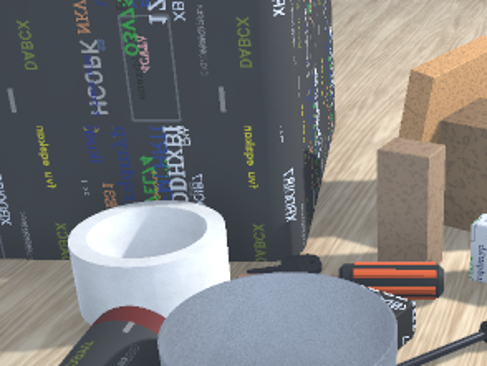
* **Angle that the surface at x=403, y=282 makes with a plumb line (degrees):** 22 degrees
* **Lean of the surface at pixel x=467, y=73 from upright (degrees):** 11 degrees
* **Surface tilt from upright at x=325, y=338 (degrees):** 2 degrees
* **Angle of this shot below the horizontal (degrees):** 22 degrees
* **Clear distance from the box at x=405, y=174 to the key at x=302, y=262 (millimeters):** 39 mm
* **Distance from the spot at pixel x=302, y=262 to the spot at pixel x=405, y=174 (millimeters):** 98 mm
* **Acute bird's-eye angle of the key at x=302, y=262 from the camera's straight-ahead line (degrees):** 85 degrees
